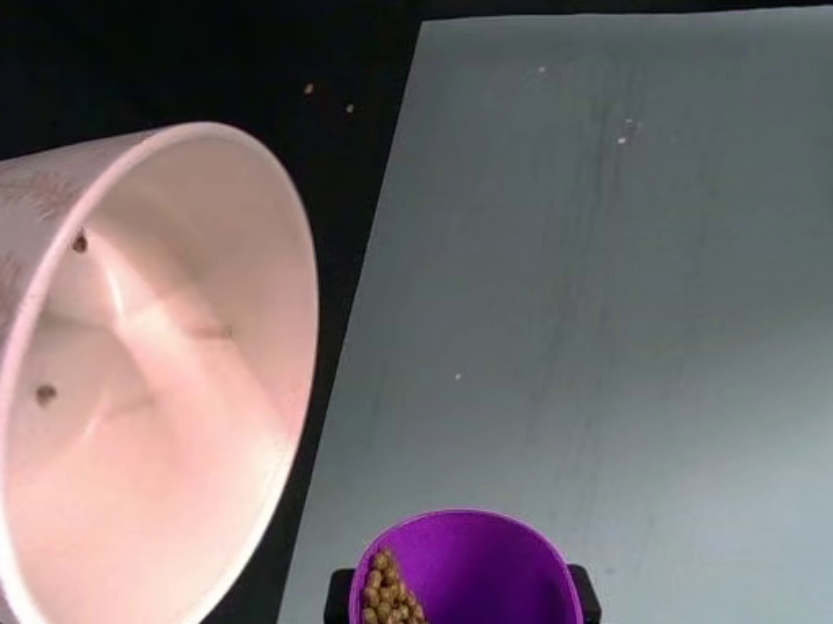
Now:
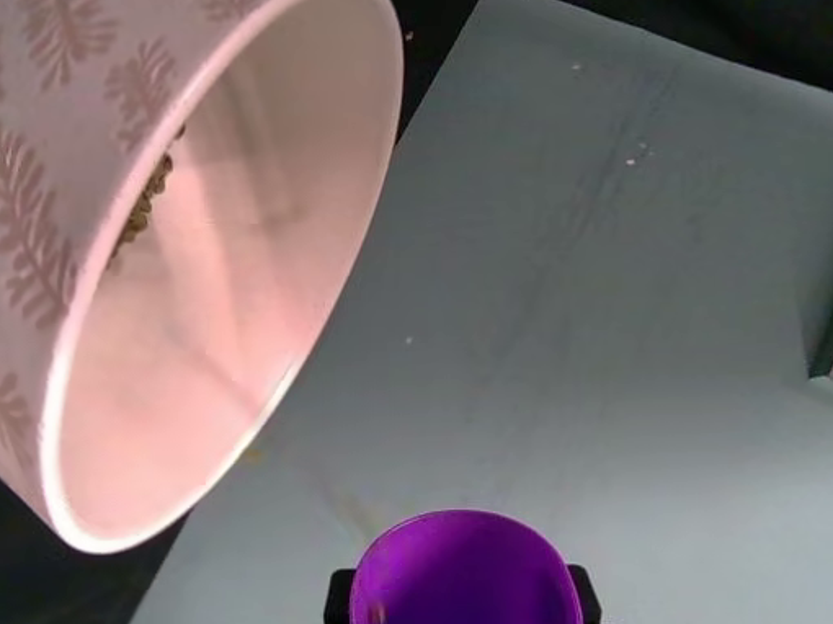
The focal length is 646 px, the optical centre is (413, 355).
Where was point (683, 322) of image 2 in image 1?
[724, 279]
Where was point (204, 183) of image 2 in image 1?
[171, 314]
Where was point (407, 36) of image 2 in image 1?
[347, 109]
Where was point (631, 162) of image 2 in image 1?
[623, 140]
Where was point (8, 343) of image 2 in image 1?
out of view
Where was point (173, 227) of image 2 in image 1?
[151, 361]
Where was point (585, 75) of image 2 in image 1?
[552, 75]
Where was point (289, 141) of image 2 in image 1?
[220, 258]
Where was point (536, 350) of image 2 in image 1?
[584, 350]
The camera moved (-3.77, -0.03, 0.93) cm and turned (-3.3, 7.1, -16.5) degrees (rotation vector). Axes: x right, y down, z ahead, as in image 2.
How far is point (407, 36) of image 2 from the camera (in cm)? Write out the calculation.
In image 1: (347, 109)
Lens distortion: small
Corrected for the turn = (347, 109) rotated by (3.3, -7.1, 16.5) degrees = (345, 41)
Disparity in x = 345 − 407 = -62 px
Pixels from centre = 345 − 413 = -68 px
Depth = (focal length × move right − pixels from centre × move ahead) / disparity = (646 × (-3.77) − (-68) × 0.93) / (-62) = (-2435.42 − (-63.24)) / (-62) = -2372.18 / (-62) = 38.3 cm
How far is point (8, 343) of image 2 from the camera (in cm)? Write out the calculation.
In image 1: out of view, so can't triangulate
Depth ≈ 9.0 cm
